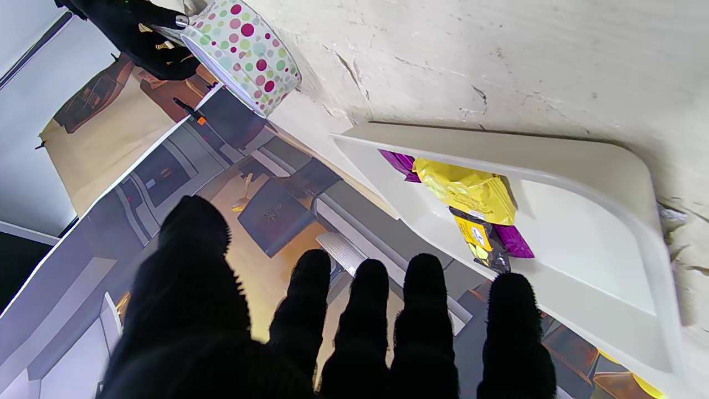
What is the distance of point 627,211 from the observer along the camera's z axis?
0.113 meters

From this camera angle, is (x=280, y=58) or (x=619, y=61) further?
(x=280, y=58)

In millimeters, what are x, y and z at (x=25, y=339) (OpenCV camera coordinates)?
(-921, 387, 857)

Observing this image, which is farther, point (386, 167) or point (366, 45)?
point (386, 167)

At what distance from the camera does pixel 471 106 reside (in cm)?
19.4

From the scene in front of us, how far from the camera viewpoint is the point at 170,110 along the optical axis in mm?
2361

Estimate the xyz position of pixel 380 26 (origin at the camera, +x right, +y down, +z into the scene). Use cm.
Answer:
(2.4, -11.6, 19.6)

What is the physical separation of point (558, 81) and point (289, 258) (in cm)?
58.8

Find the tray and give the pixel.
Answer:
[581,221]

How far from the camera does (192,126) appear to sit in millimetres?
1070

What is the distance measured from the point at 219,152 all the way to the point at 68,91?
282.6 centimetres

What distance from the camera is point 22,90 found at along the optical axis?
2438 mm

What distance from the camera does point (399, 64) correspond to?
0.214m

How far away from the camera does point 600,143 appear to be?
0.464 feet

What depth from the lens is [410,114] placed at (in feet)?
0.864

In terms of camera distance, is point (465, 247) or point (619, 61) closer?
point (619, 61)

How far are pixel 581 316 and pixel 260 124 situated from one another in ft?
2.868

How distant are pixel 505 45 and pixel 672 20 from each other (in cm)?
5.9
